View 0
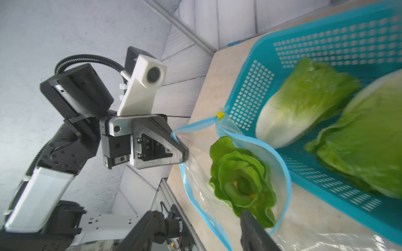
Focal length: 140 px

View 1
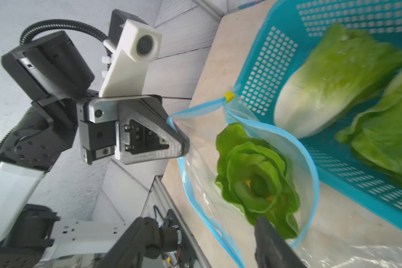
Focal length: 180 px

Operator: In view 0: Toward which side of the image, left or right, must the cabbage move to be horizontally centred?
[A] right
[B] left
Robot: B
